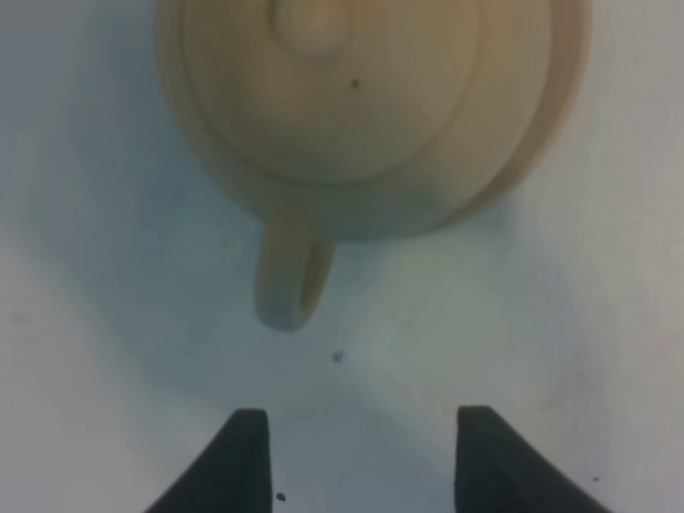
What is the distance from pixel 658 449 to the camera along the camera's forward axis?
0.662 feet

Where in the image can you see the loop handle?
[291, 280]

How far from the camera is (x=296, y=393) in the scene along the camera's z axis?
22.8cm

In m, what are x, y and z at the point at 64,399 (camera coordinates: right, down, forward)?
(-0.103, 0.053, 0.252)

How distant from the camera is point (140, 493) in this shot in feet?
0.82

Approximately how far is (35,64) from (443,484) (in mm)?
193

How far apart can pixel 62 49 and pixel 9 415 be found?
0.14m

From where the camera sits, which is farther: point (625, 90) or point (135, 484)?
point (135, 484)

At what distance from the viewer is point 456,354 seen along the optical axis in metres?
0.21

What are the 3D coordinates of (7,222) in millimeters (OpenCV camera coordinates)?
(-120, -12, 242)

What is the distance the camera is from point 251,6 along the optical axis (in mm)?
184

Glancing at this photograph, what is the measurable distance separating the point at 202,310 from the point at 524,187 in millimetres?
113

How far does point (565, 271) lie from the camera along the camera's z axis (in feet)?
0.65

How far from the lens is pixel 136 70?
0.22m

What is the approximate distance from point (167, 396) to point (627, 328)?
154 mm

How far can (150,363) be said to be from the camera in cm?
23.9

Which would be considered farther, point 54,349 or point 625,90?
point 54,349
